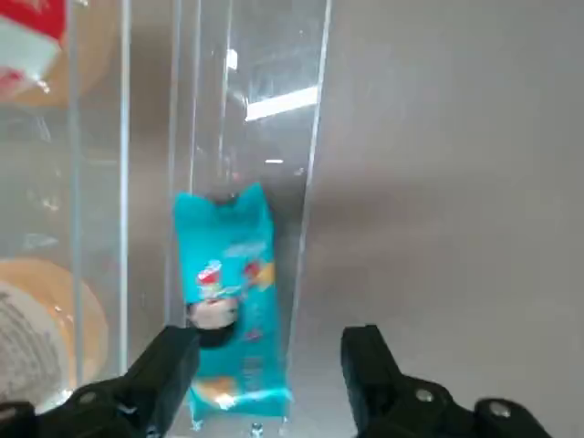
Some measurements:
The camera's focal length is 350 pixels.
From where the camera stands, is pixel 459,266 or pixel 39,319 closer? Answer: pixel 39,319
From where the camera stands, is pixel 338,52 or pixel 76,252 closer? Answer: pixel 338,52
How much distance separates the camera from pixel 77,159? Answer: 8.5 inches
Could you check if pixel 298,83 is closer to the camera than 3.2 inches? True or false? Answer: false
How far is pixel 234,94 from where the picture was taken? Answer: 8.0 inches
